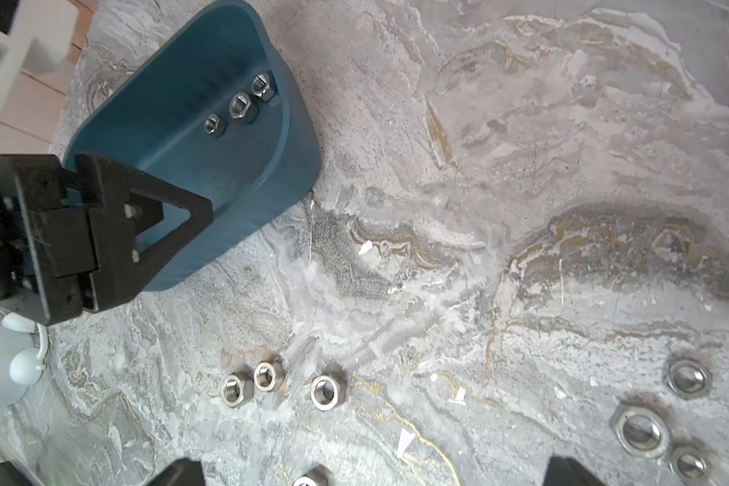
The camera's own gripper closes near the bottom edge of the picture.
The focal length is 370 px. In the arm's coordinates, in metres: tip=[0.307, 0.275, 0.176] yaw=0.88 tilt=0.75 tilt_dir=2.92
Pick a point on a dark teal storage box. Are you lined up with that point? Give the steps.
Dark teal storage box: pixel (226, 40)
Where the gripper would land if it went straight down: (478, 396)
Error right in the image ~ -0.196 m
Error up in the image ~ 0.273 m
Image right, in the arm's axes = (cos(yaw), sin(yaw)) = (cos(0.88), sin(0.88)) = (0.637, 0.771)
Image up, in the arm's axes = (-sin(yaw), cos(yaw)) = (-0.771, 0.637)
Move = error right * image right + error up * image up = -0.196 * (0.637, 0.771) + 0.273 * (-0.771, 0.637) = (-0.335, 0.023) m
Target = tip + move = (0.307, 0.275) + (-0.335, 0.023) = (-0.028, 0.298) m
Length of the move = sqrt((-0.335)**2 + 0.023**2) = 0.336 m
Lined up (within 0.02 m)? 0.336 >= 0.02, so no
